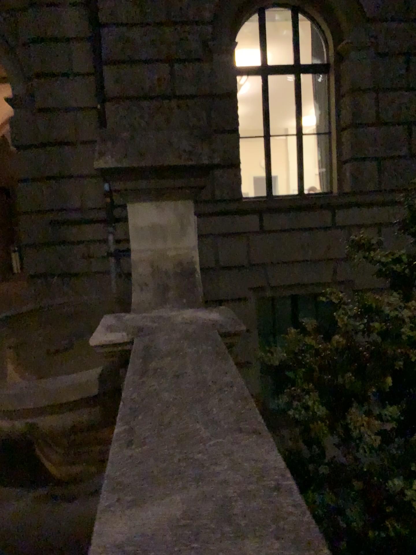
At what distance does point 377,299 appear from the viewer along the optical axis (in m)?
1.98

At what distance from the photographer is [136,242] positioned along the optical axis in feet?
9.23

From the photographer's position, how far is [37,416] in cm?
228

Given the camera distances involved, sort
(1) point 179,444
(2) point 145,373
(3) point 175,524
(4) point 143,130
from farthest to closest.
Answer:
1. (4) point 143,130
2. (2) point 145,373
3. (1) point 179,444
4. (3) point 175,524

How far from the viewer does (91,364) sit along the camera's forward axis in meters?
2.35

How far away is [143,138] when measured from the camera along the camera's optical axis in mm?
2855

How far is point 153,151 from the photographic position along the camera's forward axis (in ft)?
9.06

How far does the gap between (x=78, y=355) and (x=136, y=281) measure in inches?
21.8

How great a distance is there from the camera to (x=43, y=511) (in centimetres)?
247

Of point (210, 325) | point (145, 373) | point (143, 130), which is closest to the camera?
point (145, 373)

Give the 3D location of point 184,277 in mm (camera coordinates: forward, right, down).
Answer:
(2719, -134, 36)

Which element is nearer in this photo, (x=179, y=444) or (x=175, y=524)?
(x=175, y=524)

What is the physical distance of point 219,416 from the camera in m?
1.06

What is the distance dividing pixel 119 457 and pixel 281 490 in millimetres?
338

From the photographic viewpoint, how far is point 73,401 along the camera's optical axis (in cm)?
225

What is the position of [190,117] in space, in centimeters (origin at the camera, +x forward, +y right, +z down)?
(303, -11, -101)

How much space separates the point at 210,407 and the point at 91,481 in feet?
6.46

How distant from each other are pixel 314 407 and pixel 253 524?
1.36m

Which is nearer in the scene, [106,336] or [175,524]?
[175,524]

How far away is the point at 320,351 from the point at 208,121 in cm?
162

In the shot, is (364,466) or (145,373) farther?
(364,466)

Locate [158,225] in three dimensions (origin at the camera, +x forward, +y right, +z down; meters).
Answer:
(2.83, -0.30, -0.28)

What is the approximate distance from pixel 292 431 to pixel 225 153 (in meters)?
1.64
